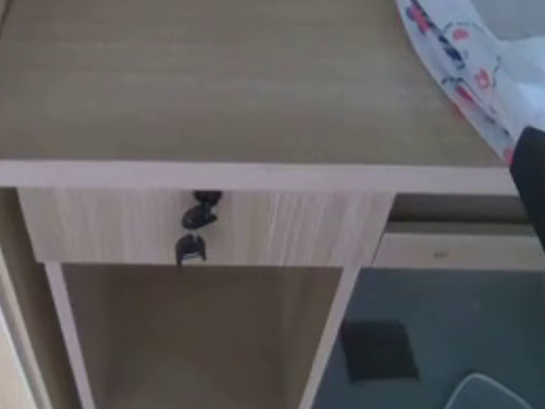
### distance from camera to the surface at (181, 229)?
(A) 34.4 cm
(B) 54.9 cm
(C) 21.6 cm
(B)

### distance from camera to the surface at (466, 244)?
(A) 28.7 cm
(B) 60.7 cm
(B)

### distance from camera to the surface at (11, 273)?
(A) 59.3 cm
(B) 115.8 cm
(A)

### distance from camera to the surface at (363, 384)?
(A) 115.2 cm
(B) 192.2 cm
(A)

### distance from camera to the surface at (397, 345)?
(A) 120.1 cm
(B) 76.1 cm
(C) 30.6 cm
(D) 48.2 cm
(A)

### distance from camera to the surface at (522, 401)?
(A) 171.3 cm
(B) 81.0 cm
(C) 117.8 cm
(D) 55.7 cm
(C)

